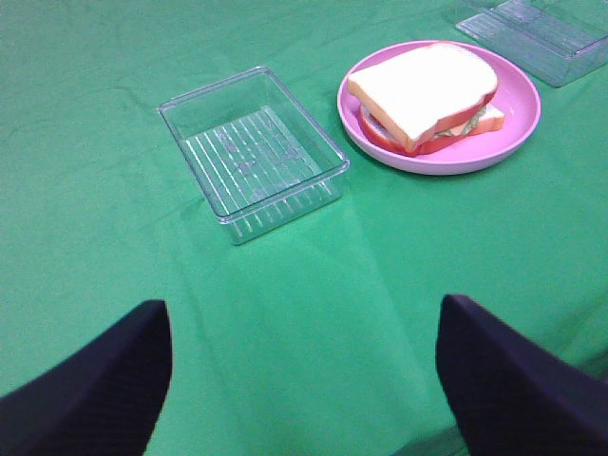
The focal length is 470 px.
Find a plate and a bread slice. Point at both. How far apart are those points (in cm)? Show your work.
Plate: pixel (516, 99), depth: about 51.8 cm
Bread slice: pixel (425, 90), depth: about 48.7 cm
Offset in the image plane: about 10.7 cm
Depth offset = 51.8 - 48.7 = 3.1 cm
Distance = sqrt(offset in the image plane^2 + depth offset^2) = sqrt(10.7^2 + 3.1^2) = 11.1 cm
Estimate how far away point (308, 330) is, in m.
0.381
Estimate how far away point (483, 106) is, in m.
0.477
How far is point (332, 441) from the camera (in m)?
0.328
